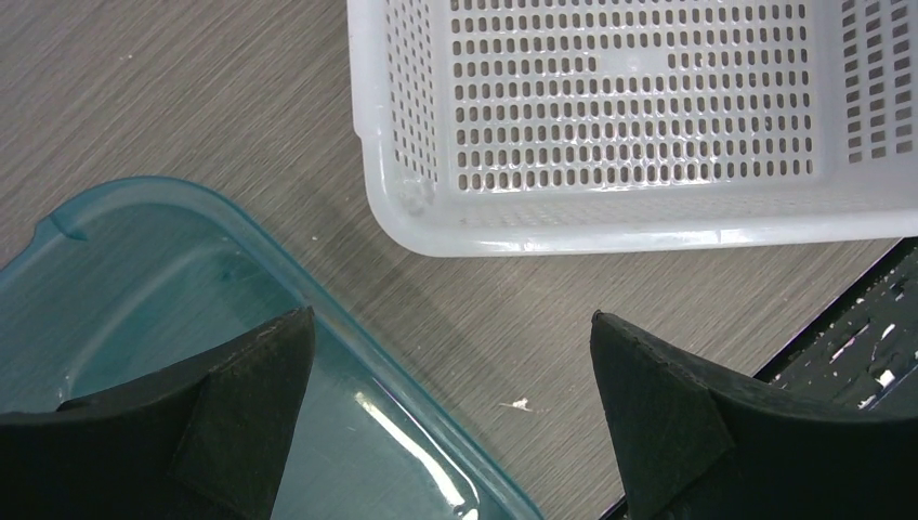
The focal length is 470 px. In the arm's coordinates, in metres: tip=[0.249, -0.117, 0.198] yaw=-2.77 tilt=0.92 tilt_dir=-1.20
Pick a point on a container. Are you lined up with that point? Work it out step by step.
Container: at (151, 273)
Where the gripper would land if lowered straight down: (456, 300)
Offset right in the image ~ -0.217 m
Offset up in the image ~ 0.019 m
Image right, in the arm's axes = (cos(yaw), sin(yaw)) = (cos(-2.77), sin(-2.77)) = (-0.932, -0.363)
Image up, in the arm's axes = (-sin(yaw), cos(yaw)) = (0.363, -0.932)
Move = offset right * image right + offset up * image up = -0.217 * (-0.932, -0.363) + 0.019 * (0.363, -0.932) = (0.209, 0.061) m
Target = tip + move = (0.249, -0.117) + (0.209, 0.061) = (0.458, -0.056) m
Length of the move = sqrt(0.209**2 + 0.061**2) = 0.218 m
Lined up (within 0.02 m)? 0.218 >= 0.02, so no
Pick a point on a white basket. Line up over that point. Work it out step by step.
White basket: at (578, 125)
Where the gripper would land if lowered straight down: (456, 300)
Offset right in the image ~ 0.087 m
Offset up in the image ~ 0.124 m
Image right, in the arm's axes = (cos(yaw), sin(yaw)) = (cos(-2.77), sin(-2.77)) = (-0.932, -0.363)
Image up, in the arm's axes = (-sin(yaw), cos(yaw)) = (0.363, -0.932)
Move = offset right * image right + offset up * image up = 0.087 * (-0.932, -0.363) + 0.124 * (0.363, -0.932) = (-0.036, -0.147) m
Target = tip + move = (0.249, -0.117) + (-0.036, -0.147) = (0.213, -0.264) m
Length of the move = sqrt((-0.036)**2 + (-0.147)**2) = 0.151 m
Lined up to begin with (within 0.02 m)? 0.151 >= 0.02, so no
